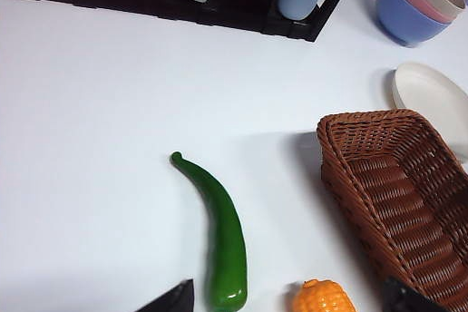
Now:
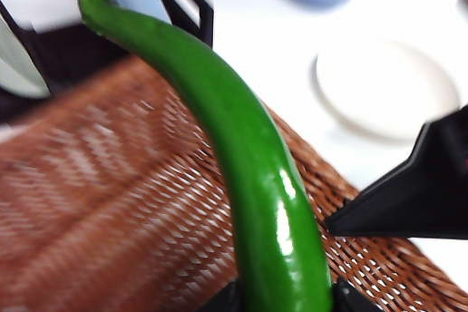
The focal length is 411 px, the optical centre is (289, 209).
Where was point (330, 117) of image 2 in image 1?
hidden
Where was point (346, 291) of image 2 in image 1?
on the gripper
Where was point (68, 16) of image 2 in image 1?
out of view
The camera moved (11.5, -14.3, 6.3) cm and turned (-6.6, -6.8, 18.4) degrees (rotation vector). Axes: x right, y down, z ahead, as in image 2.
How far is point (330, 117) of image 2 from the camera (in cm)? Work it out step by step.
In image 1: hidden, so can't triangulate
Estimated depth ≈ 52.5 cm
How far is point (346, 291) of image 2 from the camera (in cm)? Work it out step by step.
In image 1: it moves with the camera, so can't triangulate
Estimated depth ≈ 11.7 cm
